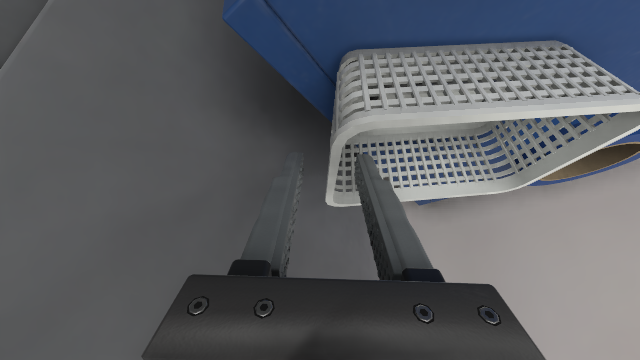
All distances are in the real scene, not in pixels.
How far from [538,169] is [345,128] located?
16.4cm

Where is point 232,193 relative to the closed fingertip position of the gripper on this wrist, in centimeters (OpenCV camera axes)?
(-7.8, 2.3, 2.3)

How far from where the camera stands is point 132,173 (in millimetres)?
135

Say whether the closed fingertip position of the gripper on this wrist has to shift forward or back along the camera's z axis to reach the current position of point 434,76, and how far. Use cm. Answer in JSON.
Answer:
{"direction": "back", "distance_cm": 5.2}

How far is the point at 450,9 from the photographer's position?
4.56 inches

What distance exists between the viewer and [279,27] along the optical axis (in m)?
0.116

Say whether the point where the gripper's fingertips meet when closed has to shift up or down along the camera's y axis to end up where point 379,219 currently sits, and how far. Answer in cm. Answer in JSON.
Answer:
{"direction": "down", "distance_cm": 2.9}

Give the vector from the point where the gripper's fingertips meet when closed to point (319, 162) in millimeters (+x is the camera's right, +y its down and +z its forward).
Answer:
(-7, -14, 169)

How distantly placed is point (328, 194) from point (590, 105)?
5.22 inches

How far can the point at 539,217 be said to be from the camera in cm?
33.4

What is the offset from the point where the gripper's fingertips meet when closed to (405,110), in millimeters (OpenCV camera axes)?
(30, -19, -66)

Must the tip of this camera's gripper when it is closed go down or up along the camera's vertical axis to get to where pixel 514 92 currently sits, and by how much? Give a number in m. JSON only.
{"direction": "up", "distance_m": 0.029}

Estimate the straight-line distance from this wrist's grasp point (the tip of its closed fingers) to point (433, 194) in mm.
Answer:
91

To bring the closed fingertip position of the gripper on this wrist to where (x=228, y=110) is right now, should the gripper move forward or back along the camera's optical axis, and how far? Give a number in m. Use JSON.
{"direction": "forward", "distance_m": 0.049}

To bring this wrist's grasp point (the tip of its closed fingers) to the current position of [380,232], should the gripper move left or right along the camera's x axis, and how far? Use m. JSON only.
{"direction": "right", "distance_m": 0.018}

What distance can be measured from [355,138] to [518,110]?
117 millimetres

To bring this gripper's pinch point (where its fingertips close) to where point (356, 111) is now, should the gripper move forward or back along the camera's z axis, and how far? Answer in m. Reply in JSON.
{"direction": "back", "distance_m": 0.061}

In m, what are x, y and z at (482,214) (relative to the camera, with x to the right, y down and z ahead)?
(0.259, 0.055, 0.373)

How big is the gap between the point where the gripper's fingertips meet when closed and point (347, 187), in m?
0.032

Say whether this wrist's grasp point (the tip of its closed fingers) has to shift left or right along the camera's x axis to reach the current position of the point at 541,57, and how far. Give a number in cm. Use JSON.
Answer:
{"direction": "right", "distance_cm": 11.1}
